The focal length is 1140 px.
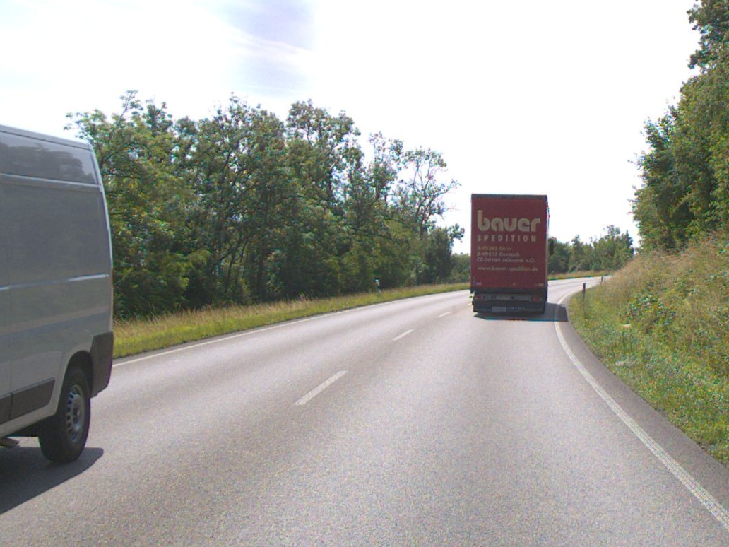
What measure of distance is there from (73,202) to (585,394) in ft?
24.4

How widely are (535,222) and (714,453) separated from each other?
91.1ft

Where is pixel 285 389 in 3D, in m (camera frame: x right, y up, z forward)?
(-1.00, -1.41, 14.82)

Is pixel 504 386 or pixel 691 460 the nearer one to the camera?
pixel 691 460

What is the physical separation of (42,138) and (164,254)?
6552cm

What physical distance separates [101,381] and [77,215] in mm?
1338

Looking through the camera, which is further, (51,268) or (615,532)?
(51,268)

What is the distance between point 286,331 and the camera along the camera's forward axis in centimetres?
2837

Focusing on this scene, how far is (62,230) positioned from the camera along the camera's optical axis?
9.07m

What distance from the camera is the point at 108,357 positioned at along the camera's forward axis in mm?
10004

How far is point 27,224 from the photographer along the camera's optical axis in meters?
8.34

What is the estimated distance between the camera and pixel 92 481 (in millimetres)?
8571

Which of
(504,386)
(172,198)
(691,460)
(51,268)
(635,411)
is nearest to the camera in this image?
(51,268)

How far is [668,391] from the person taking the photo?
45.7ft

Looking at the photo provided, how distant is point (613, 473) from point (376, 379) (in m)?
7.41

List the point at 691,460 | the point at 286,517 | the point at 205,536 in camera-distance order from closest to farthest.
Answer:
1. the point at 205,536
2. the point at 286,517
3. the point at 691,460

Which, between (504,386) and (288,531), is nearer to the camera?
(288,531)

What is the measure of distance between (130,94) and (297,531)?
186ft

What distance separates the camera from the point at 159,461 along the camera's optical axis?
942 cm

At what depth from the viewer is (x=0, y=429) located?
769 centimetres

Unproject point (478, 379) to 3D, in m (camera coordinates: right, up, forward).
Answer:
(1.63, -1.43, 16.17)

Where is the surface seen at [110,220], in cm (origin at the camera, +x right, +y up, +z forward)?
(-220, 45, 1025)

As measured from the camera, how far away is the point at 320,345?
23048 millimetres
